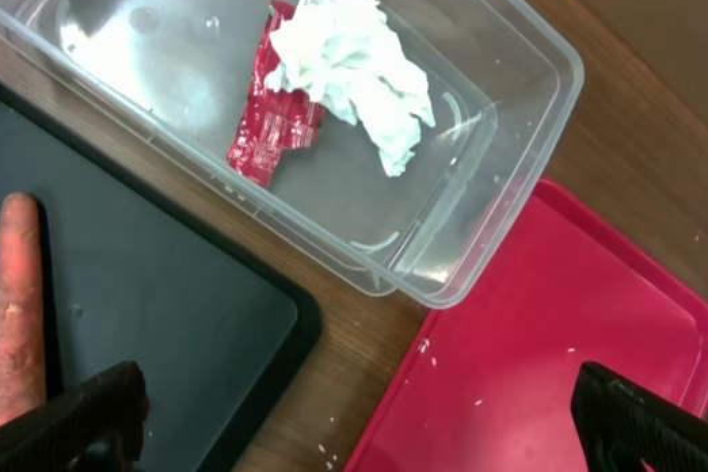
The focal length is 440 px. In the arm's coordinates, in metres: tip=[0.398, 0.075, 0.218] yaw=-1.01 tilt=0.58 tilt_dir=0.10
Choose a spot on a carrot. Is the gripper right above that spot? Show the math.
Carrot: at (7, 385)
Where the gripper would land: (270, 292)
Error right in the picture ≈ -0.145 m
Error up in the picture ≈ -0.046 m
Picture right, in the arm's axes = (cos(yaw), sin(yaw)) = (cos(-1.01), sin(-1.01)) = (0.532, -0.847)
Picture up, in the arm's axes = (-sin(yaw), cos(yaw)) = (0.847, 0.532)
Move = error right × picture right + error up × picture up = -0.145 × (0.532, -0.847) + (-0.046) × (0.847, 0.532) = (-0.116, 0.098) m
Goal = tip + move = (0.398, 0.075) + (-0.116, 0.098) = (0.282, 0.173) m
Distance to move = √((-0.116)² + 0.098²) = 0.152 m
Lined up (within 0.02 m)? 0.152 ≥ 0.02, so no
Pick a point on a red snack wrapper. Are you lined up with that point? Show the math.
Red snack wrapper: at (282, 117)
Where the gripper would land: (270, 292)
Error right in the picture ≈ 0.002 m
Error up in the picture ≈ 0.120 m
Picture right, in the arm's axes = (cos(yaw), sin(yaw)) = (cos(-1.01), sin(-1.01)) = (0.532, -0.847)
Picture up, in the arm's axes = (-sin(yaw), cos(yaw)) = (0.847, 0.532)
Move = error right × picture right + error up × picture up = 0.002 × (0.532, -0.847) + 0.120 × (0.847, 0.532) = (0.103, 0.062) m
Goal = tip + move = (0.398, 0.075) + (0.103, 0.062) = (0.501, 0.137) m
Distance to move = √(0.103² + 0.062²) = 0.120 m
Lined up (within 0.02 m)? 0.120 ≥ 0.02, so no
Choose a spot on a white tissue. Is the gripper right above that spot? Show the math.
White tissue: at (337, 44)
Where the gripper would land: (270, 292)
Error right in the picture ≈ 0.035 m
Error up in the picture ≈ 0.166 m
Picture right, in the arm's axes = (cos(yaw), sin(yaw)) = (cos(-1.01), sin(-1.01)) = (0.532, -0.847)
Picture up, in the arm's axes = (-sin(yaw), cos(yaw)) = (0.847, 0.532)
Move = error right × picture right + error up × picture up = 0.035 × (0.532, -0.847) + 0.166 × (0.847, 0.532) = (0.159, 0.059) m
Goal = tip + move = (0.398, 0.075) + (0.159, 0.059) = (0.557, 0.134) m
Distance to move = √(0.159² + 0.059²) = 0.170 m
Lined up (within 0.02 m)? 0.170 ≥ 0.02, so no
